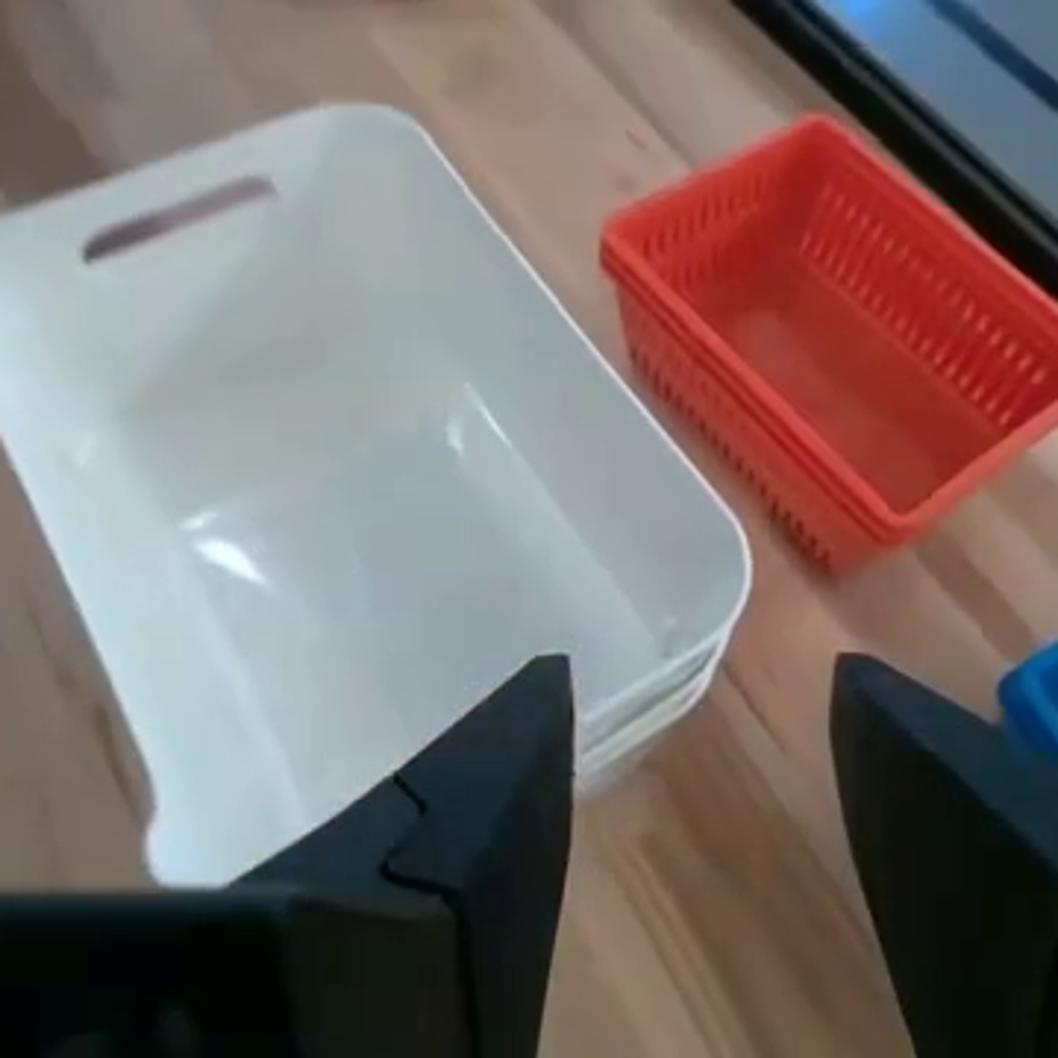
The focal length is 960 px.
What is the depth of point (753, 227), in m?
0.392
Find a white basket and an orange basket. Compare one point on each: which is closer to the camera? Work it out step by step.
White basket: at (374, 501), depth ≈ 35.8 cm
Orange basket: at (871, 357), depth ≈ 39.8 cm
Depths: 35.8 < 39.8
Closer to the camera: white basket
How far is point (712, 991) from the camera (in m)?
0.287
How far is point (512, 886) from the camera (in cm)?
7.0
